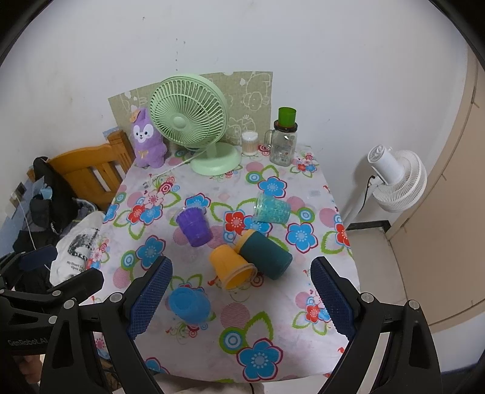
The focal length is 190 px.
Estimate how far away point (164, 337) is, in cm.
29.2
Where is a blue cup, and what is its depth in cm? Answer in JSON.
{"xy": [189, 304], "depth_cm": 27.2}
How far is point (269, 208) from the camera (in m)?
0.42
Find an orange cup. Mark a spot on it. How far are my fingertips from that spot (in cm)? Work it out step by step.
Where the fingertips would meet: at (242, 258), depth: about 12.9 cm
Orange cup: at (235, 271), depth: about 31.4 cm
Ahead = object depth - fingertip depth = 31.4 - 12.9 = 18.5 cm
Right of the fingertips: about -1.2 cm
Down from the fingertips: about 7.6 cm
Total distance = sqrt(ahead^2 + right^2 + down^2) = sqrt(18.5^2 + (-1.2)^2 + 7.6^2) = 20.0 cm
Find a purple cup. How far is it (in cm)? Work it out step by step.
Pixel: (191, 220)
Edge pixels: (184, 207), (206, 243)
Size in pixels = sqrt((206 - 184)^2 + (243 - 207)^2) = 42 px
True size: about 9.5 cm
Depth = focal length * true size / size in pixels = 190 * 9.5 / 42 = 43.0 cm
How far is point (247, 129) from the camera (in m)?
0.64
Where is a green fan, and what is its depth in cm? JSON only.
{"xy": [187, 107], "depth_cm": 36.4}
